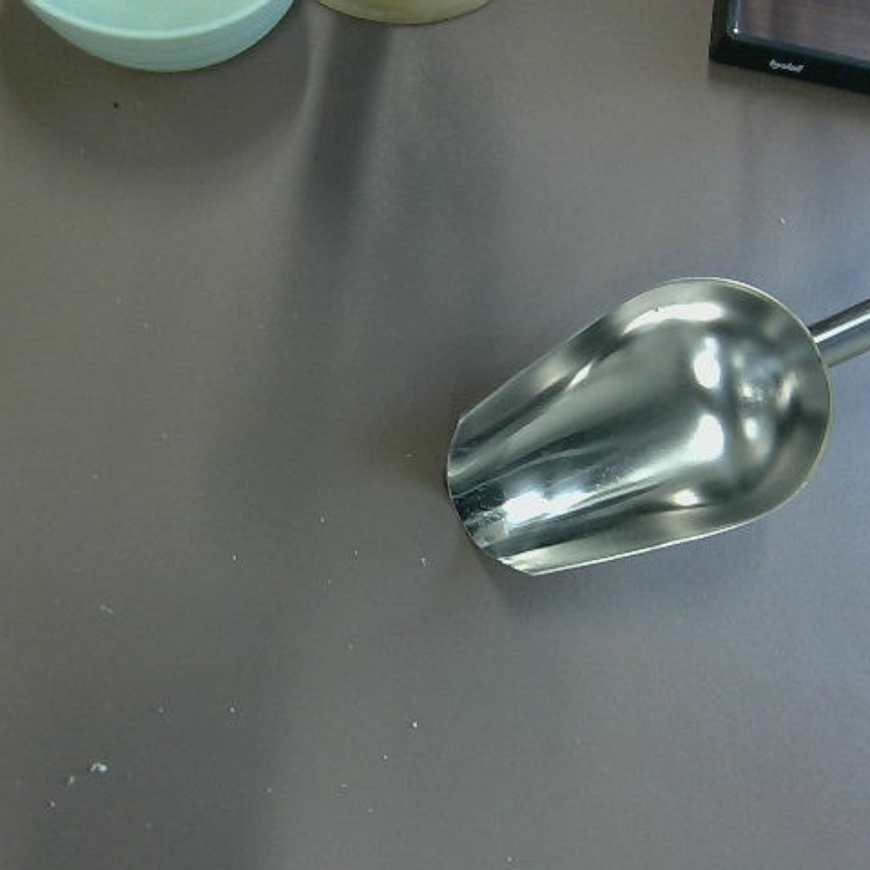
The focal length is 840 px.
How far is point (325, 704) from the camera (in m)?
0.33
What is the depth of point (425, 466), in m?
0.35
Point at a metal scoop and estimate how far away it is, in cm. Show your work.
Location: (676, 421)
Endpoints: (693, 279), (753, 520)
Size in the image = √((753 − 693)² + (520 − 279)²) = 248 px
Actual size ≈ 9.6 cm
Depth = focal length × actual size / size in the image = 840 × 9.6 / 248 = 32.5 cm
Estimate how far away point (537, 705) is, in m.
0.33
